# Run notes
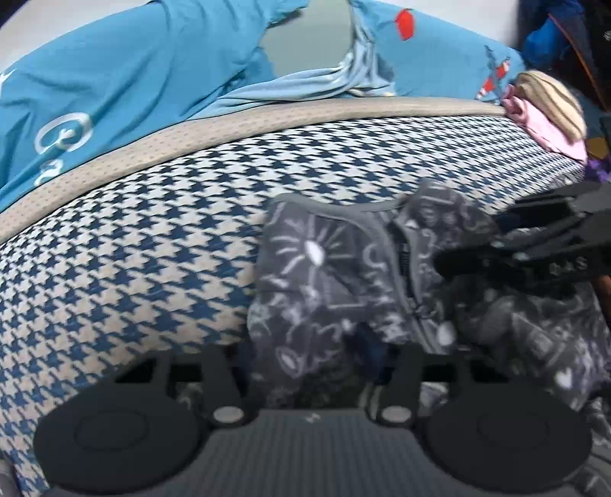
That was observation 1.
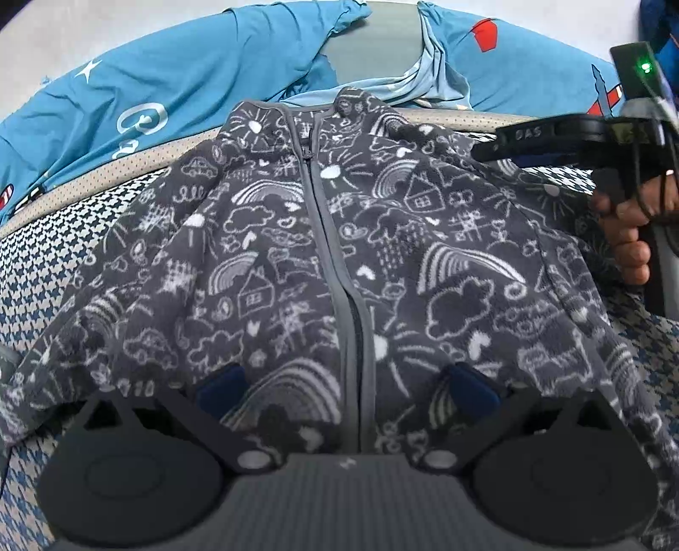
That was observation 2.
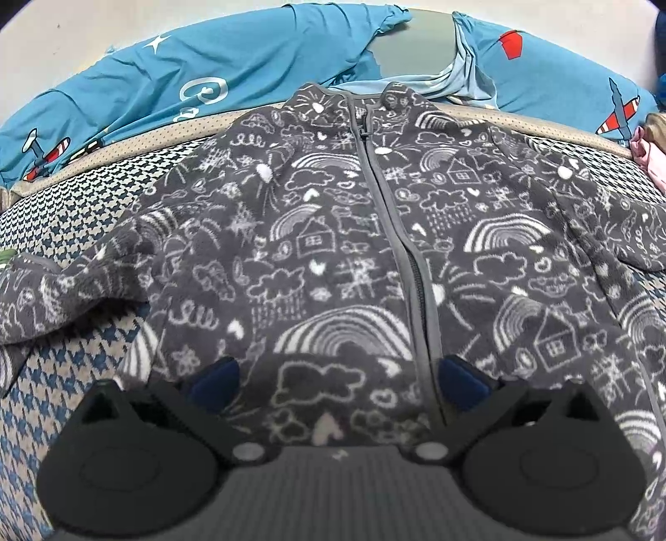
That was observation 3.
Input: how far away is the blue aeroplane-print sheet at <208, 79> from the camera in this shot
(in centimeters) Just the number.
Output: 33.9
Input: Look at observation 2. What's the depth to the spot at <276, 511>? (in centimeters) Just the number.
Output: 4.5
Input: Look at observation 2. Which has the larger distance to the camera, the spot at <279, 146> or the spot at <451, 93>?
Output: spot at <451, 93>
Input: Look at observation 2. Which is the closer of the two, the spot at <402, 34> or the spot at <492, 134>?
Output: spot at <402, 34>
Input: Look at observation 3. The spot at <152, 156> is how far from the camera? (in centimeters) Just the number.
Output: 33.9
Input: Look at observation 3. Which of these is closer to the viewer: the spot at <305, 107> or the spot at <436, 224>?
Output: spot at <436, 224>
